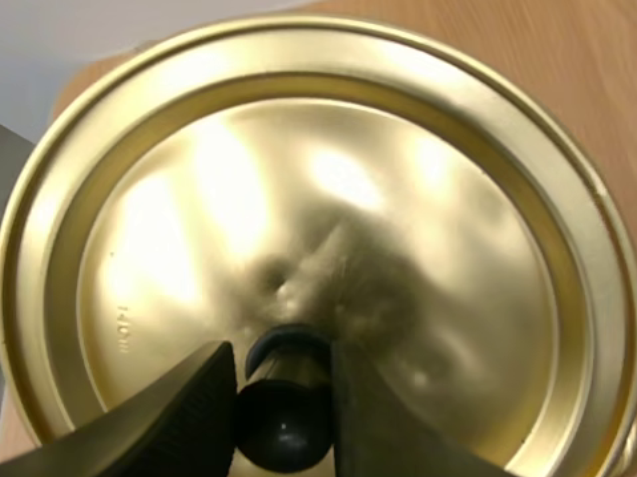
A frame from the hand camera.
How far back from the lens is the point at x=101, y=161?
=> Looks like 15.4 centimetres.
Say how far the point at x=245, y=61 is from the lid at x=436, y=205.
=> 6.7 centimetres or so.
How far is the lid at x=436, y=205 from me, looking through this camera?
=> Approximately 14.4 centimetres.
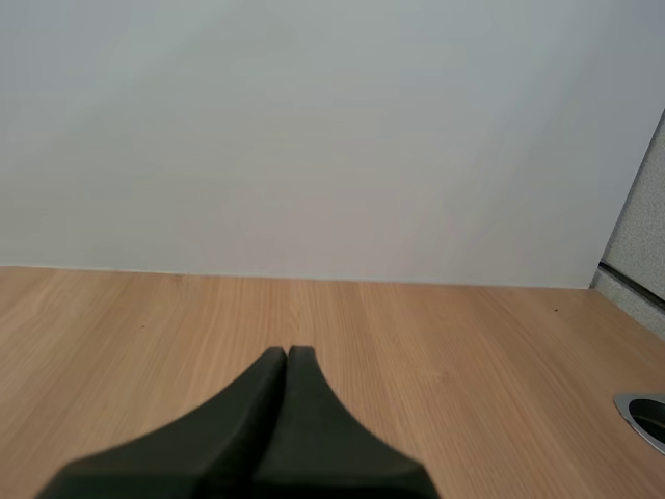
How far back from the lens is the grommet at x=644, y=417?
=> Looks like 34.0 centimetres.
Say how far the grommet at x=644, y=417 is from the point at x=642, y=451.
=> 4.3 centimetres or so.
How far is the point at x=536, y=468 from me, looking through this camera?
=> Approximately 28.5 centimetres.
